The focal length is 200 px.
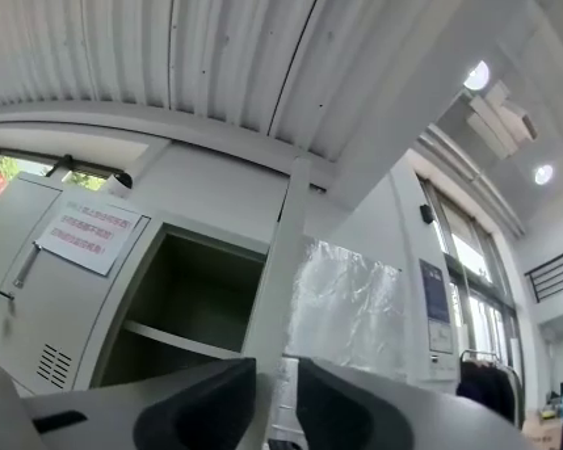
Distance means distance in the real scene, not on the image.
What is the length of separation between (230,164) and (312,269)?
1003 mm

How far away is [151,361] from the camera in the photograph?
361 mm

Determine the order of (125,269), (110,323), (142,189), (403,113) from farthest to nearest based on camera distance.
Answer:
(142,189)
(403,113)
(125,269)
(110,323)

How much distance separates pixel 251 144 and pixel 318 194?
550 millimetres

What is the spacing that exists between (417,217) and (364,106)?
1.188 meters

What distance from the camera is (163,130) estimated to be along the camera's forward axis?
1.185 meters

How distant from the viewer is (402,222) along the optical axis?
1.569 m

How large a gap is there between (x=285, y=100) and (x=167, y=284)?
3.930 ft

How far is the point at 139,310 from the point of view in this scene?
34.2cm

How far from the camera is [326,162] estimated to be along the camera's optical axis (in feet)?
4.619

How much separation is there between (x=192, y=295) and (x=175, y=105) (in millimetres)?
1377

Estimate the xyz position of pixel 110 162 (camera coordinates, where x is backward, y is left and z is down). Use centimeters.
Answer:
(-125.0, 129.6, -54.3)

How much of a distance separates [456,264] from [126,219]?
10.005ft

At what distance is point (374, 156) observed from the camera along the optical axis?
42.48 inches

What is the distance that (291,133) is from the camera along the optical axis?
1336mm

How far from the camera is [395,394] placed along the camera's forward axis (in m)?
0.052

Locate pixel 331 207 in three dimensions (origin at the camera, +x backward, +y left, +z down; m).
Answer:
(-1.341, -0.337, -0.120)

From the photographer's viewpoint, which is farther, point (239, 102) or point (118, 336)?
point (239, 102)

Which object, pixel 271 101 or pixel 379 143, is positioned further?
pixel 271 101

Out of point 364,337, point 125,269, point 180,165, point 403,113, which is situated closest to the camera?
point 125,269

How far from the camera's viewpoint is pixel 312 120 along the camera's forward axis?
48.87 inches

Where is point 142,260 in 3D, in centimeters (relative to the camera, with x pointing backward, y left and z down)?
(-33.9, 27.6, 6.1)

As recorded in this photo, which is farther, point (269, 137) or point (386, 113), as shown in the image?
point (269, 137)
